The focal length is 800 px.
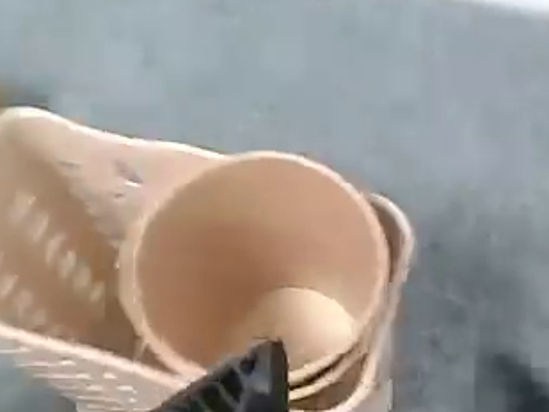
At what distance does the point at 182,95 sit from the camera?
0.504 metres

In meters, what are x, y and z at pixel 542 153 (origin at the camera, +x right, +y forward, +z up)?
(0.150, 0.444, 0.029)

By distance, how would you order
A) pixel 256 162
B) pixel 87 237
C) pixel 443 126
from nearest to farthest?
pixel 256 162, pixel 87 237, pixel 443 126

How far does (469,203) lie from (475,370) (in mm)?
96

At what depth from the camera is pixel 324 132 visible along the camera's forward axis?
0.475m

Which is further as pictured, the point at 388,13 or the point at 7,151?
the point at 388,13

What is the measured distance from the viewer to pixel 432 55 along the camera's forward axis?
489 millimetres

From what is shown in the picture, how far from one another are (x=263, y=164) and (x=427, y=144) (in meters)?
0.214

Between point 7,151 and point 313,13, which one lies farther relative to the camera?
point 313,13

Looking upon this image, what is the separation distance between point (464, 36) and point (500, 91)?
0.153ft

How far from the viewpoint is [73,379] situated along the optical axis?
1.017 ft

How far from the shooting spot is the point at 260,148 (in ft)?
1.562

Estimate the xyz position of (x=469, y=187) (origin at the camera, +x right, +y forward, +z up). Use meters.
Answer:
(0.108, 0.441, 0.010)

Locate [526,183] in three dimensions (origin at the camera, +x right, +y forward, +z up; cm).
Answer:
(13.8, 43.6, 1.2)

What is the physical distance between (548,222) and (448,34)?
141mm

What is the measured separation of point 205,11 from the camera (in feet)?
1.749

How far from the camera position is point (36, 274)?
13.62 inches

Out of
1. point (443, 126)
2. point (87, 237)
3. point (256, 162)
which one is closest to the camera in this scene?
point (256, 162)

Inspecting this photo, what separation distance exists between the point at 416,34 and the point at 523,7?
68 mm

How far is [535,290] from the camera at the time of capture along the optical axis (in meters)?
0.404

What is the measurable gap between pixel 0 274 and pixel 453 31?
308 mm

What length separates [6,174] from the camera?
0.321 meters
